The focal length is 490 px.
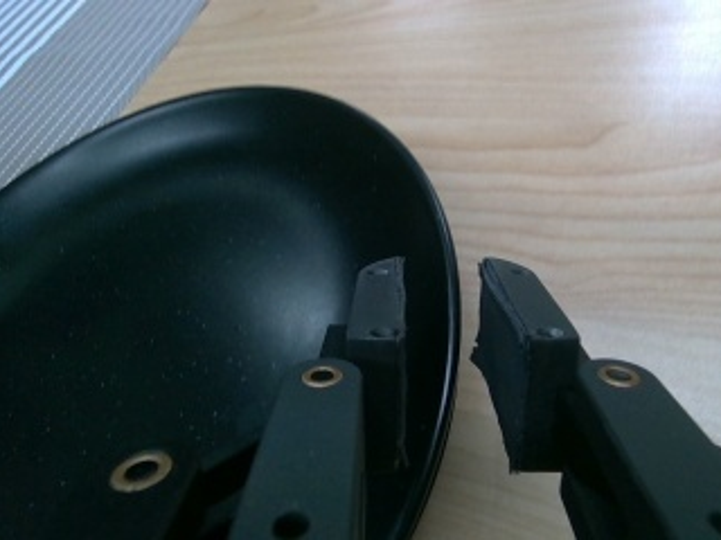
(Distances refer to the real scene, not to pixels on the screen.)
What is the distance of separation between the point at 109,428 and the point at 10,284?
8.4 centimetres

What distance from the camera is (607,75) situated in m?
0.20

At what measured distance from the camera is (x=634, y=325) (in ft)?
0.46

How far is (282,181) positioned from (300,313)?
0.05m

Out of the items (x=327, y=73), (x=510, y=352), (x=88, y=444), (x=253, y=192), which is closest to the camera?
(x=510, y=352)

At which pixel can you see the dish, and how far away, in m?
(183, 280), 0.193 m

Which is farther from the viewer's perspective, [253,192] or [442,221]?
[253,192]

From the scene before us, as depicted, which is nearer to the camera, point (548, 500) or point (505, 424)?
point (505, 424)

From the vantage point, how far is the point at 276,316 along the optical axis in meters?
0.17

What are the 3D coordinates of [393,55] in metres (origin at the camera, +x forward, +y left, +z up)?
(0.252, -0.017, 0.111)

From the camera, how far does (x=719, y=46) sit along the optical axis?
0.18m

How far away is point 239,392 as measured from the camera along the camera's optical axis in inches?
6.42

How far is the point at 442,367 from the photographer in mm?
102

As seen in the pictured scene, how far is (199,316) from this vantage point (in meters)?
0.18

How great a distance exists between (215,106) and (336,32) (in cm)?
11.5

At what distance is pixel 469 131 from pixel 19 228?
191 mm

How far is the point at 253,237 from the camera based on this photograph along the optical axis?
0.19 metres

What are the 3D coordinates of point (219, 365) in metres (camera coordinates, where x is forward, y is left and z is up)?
(0.172, 0.048, -0.033)
